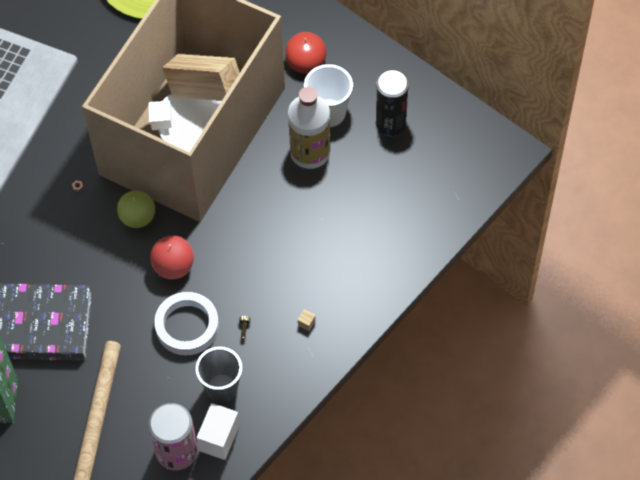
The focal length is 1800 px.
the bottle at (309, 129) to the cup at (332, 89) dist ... 17 cm
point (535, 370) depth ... 356 cm
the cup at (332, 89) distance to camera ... 312 cm
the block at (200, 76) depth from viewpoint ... 304 cm
